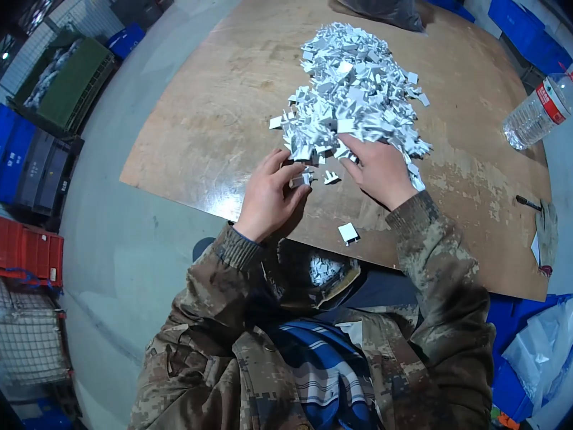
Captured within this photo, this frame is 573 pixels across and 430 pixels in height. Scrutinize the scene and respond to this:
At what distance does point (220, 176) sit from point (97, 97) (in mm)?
2958

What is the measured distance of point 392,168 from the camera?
29.9 centimetres

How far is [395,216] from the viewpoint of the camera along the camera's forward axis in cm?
30.2

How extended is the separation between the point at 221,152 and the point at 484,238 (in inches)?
23.05

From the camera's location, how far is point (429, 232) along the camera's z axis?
0.873ft

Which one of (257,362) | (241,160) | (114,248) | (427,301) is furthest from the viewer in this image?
(114,248)

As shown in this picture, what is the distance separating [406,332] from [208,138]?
0.646 metres

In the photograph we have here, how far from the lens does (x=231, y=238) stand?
33.3cm

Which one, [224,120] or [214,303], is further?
[224,120]

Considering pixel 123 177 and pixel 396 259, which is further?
pixel 123 177

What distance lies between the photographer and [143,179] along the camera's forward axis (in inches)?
18.14

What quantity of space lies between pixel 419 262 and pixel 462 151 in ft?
0.955

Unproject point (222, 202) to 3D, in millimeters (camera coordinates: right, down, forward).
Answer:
(-123, -23, 411)

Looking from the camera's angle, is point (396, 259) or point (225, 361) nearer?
point (225, 361)

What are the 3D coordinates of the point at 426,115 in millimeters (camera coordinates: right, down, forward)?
(311, -223, 383)

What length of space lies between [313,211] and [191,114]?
1.285 feet

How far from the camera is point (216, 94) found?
1.567ft

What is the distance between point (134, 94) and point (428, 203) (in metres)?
2.464

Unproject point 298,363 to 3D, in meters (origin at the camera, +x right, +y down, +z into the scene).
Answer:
(0.018, 0.247, 0.305)

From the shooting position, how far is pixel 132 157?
1.589 feet

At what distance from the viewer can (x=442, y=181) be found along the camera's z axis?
0.351 metres

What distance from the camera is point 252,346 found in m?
0.291

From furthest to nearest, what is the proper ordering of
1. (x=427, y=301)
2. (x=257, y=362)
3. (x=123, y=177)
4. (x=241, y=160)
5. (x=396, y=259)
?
(x=123, y=177) → (x=241, y=160) → (x=396, y=259) → (x=427, y=301) → (x=257, y=362)
